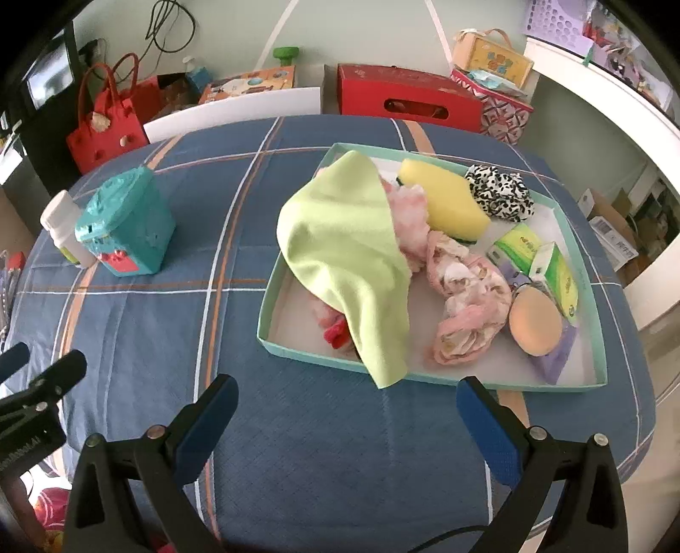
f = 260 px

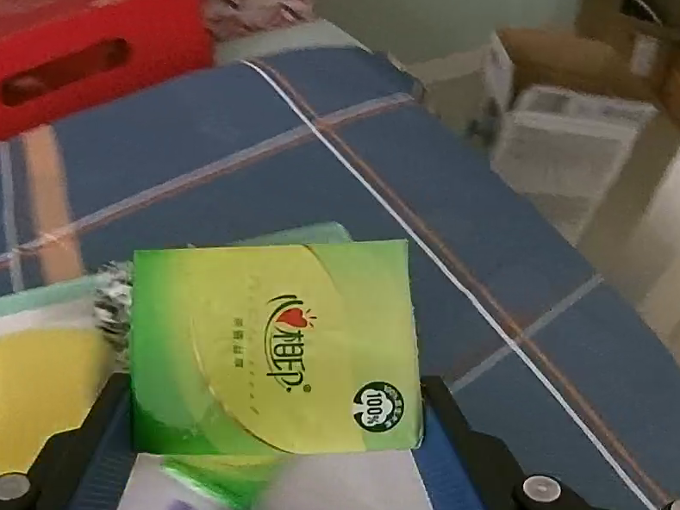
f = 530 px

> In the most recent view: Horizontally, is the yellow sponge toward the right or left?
Left
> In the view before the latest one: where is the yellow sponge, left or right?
Right
